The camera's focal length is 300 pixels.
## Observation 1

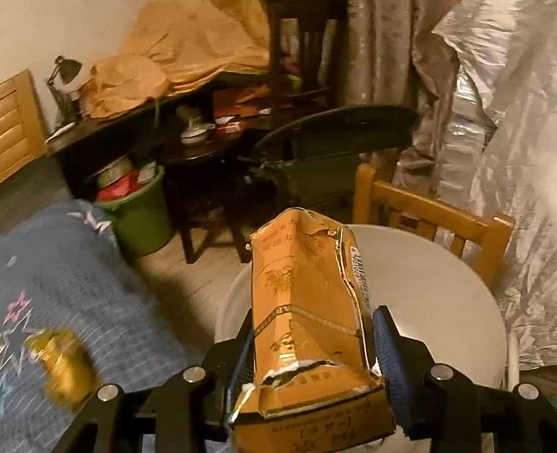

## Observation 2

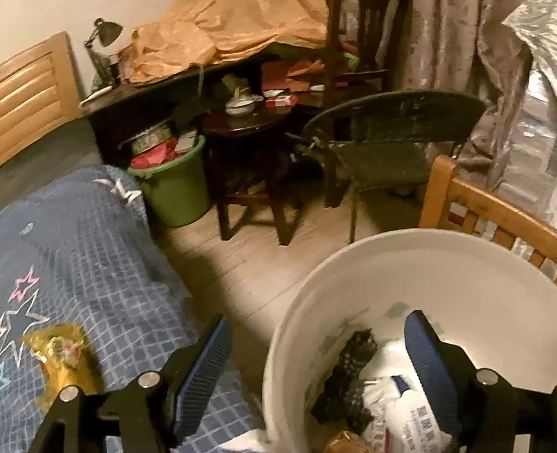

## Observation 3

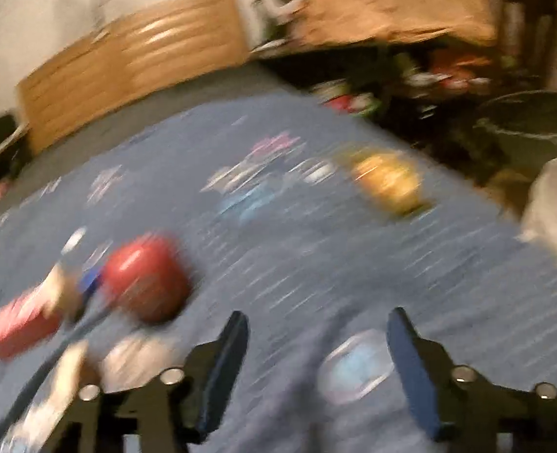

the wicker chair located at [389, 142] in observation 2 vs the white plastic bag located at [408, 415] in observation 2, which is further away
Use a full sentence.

When the wicker chair located at [389, 142] in observation 2 and the white plastic bag located at [408, 415] in observation 2 are compared by camera distance, the farther is the wicker chair.

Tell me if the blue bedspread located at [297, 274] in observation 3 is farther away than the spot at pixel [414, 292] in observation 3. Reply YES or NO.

YES.

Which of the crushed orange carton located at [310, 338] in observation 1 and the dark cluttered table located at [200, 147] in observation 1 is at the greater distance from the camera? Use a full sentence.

Of the crushed orange carton located at [310, 338] in observation 1 and the dark cluttered table located at [200, 147] in observation 1, the one sitting further away is the dark cluttered table.

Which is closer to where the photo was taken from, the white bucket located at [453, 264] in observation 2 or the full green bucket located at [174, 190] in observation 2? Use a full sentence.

For the white bucket located at [453, 264] in observation 2 versus the full green bucket located at [174, 190] in observation 2, closer to the camera is the white bucket.

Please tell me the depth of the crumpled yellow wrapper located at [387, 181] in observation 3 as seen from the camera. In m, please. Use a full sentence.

As far as I can tell, the crumpled yellow wrapper located at [387, 181] in observation 3 is 0.264 metres from the camera.

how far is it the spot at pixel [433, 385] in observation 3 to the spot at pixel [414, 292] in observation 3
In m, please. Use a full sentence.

The estimated distance from the spot at pixel [414, 292] in observation 3 to the spot at pixel [433, 385] in observation 3 is 0.140 metres.

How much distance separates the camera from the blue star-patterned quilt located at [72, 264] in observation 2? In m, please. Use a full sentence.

Measured from the camera, the blue star-patterned quilt located at [72, 264] in observation 2 is 0.317 metres away.

